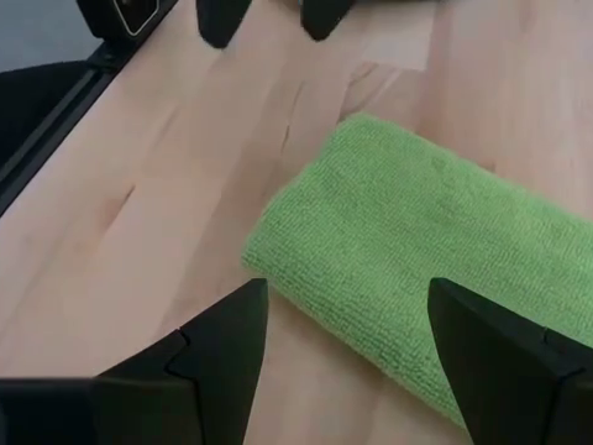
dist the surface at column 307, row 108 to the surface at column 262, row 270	12.1 centimeters
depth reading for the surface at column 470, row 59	26.9 centimeters
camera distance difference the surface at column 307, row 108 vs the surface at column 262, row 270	7.8 centimeters
